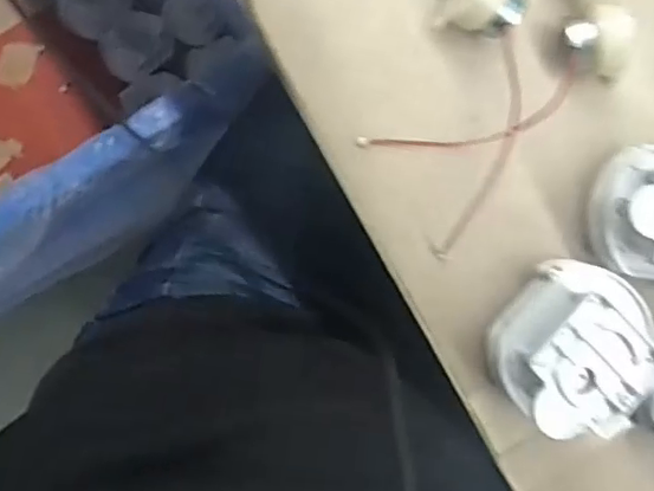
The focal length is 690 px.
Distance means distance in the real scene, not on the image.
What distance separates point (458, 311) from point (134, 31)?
1.598ft

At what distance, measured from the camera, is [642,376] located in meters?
0.275

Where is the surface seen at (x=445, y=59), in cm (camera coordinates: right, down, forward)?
(5.4, -8.4, 30.1)

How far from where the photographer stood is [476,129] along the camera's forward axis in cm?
30.5

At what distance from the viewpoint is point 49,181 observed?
1.506 ft

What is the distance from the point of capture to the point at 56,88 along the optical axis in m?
0.747

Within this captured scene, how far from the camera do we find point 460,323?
12.55 inches

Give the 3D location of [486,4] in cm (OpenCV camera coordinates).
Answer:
(6.8, -10.2, 27.8)

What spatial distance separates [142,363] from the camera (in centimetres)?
39.5

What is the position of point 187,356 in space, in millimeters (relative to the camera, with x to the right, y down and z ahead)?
(-77, 61, 404)

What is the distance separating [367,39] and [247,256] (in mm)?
195

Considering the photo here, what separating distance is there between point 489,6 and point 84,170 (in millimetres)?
299

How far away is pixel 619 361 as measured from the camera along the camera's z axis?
274 mm

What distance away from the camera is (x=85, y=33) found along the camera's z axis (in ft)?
2.223

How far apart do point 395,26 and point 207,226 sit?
21.8cm

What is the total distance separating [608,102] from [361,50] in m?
0.119

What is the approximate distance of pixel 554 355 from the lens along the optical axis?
272 mm
